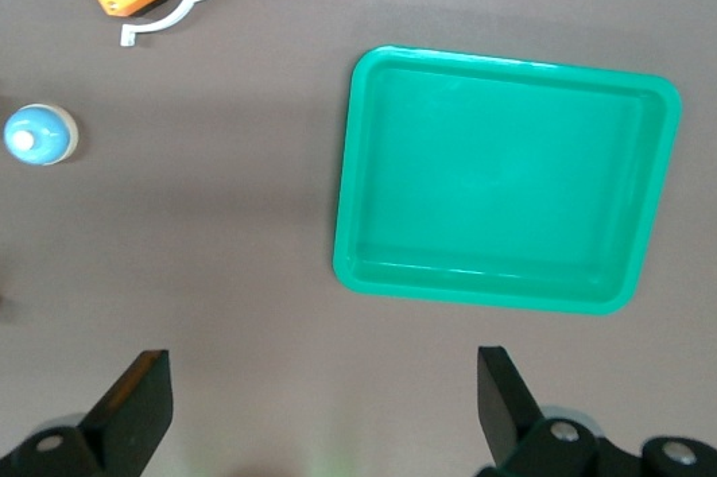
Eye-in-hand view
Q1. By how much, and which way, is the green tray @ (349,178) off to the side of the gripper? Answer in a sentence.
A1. The side offset from the fingertips to the green tray works out to 5 mm to the right.

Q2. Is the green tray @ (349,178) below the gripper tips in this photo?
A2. No.

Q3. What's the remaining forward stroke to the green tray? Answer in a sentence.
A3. The gripper's remaining advance to be level with the green tray is 370 mm.

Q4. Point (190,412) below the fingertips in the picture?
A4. Yes.

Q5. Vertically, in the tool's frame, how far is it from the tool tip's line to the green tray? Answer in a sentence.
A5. In end-effector coordinates, the vertical delta from the gripper's pointing axis to the green tray is 6 mm up.

